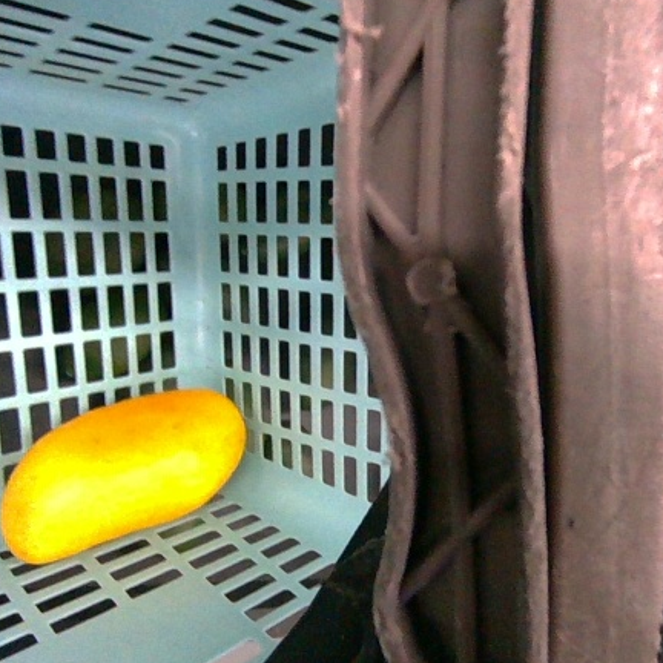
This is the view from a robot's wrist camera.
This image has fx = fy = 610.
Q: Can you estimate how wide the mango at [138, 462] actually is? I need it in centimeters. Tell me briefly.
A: That'd be about 5.8 cm.
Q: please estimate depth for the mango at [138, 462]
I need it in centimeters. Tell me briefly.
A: The camera is 27.4 cm from the mango at [138, 462].
